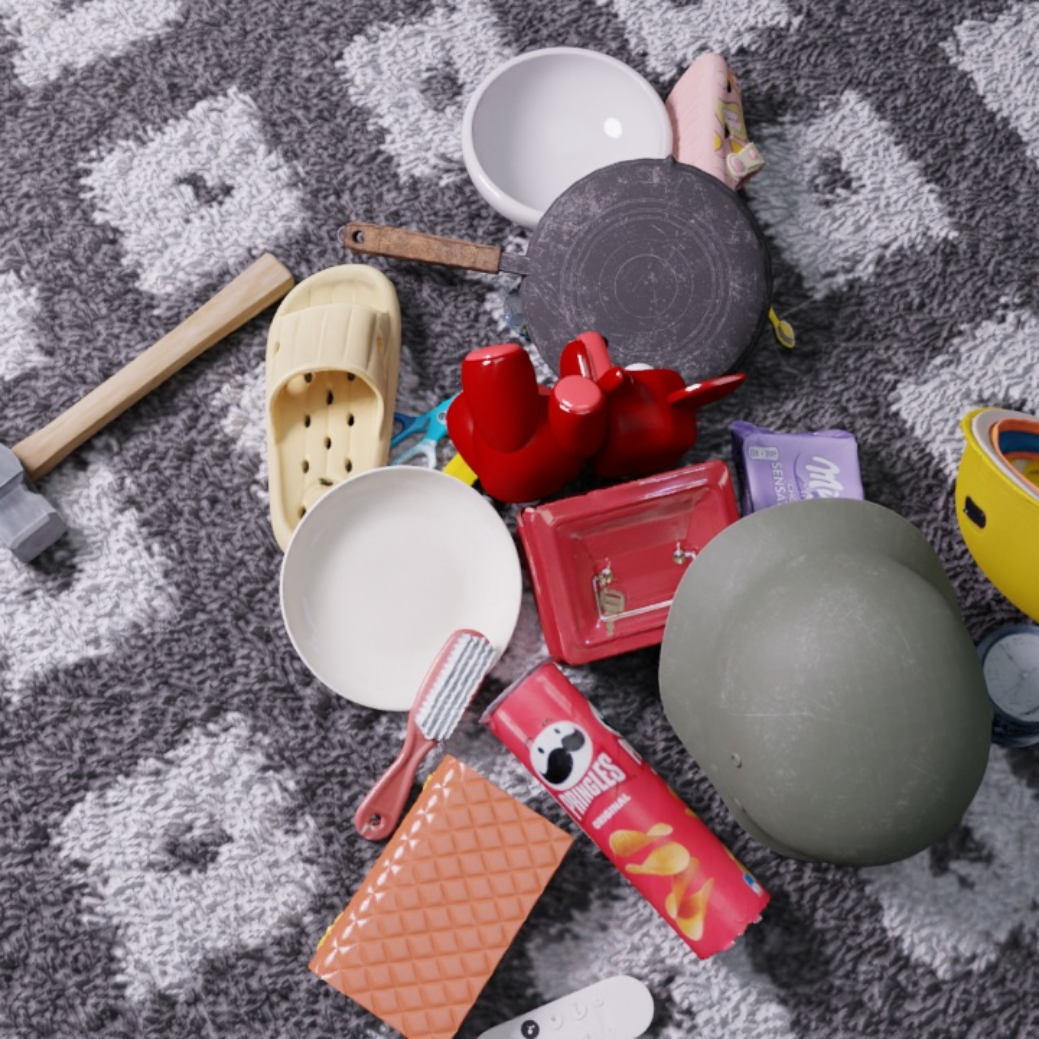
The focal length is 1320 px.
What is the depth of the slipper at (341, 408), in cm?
104.0
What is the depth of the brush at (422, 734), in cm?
96.7
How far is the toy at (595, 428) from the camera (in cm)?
99.2
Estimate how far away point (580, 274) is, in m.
1.04
